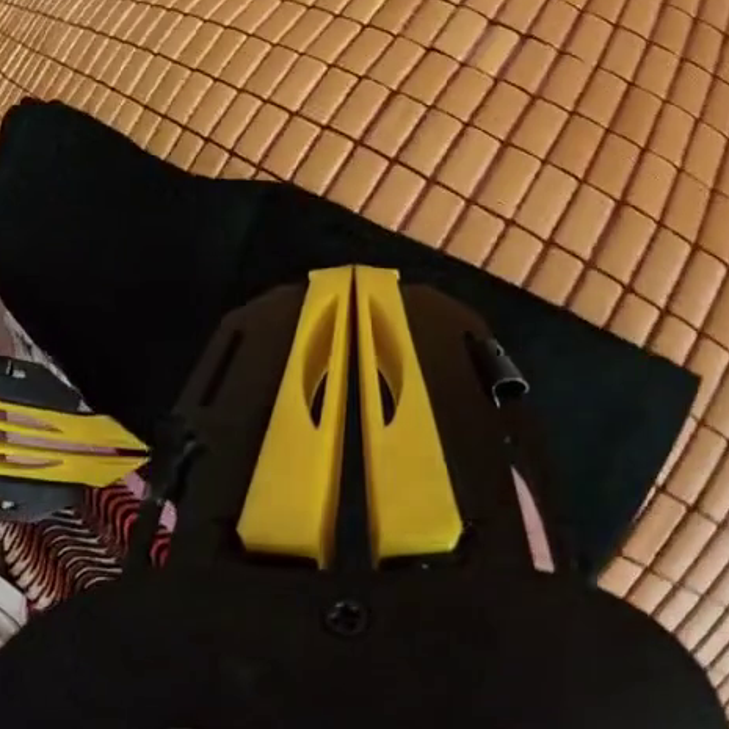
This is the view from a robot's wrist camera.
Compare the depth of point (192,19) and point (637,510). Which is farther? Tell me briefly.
Point (192,19) lies farther out.

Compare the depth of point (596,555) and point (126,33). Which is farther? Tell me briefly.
Point (126,33) lies farther out.

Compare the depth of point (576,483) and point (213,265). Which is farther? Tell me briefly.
Point (213,265) lies farther out.

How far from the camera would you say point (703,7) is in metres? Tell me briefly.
That's 0.20 m.

